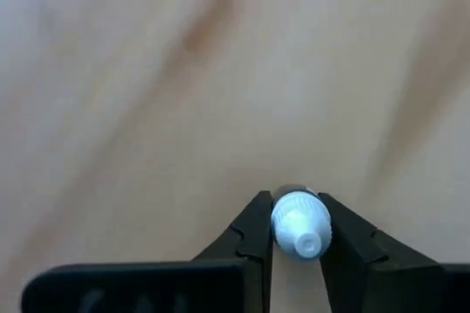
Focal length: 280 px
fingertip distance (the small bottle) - 3.1 cm
